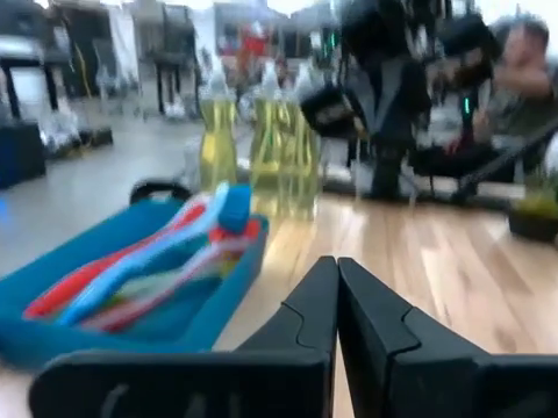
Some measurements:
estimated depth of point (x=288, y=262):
20.1 inches
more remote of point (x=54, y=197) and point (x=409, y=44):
Point (x=54, y=197)
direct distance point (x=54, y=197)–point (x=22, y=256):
37.7 inches
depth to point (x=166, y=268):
17.9 inches
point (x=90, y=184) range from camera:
134.1 inches
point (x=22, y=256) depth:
87.1 inches
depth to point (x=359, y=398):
3.1 inches
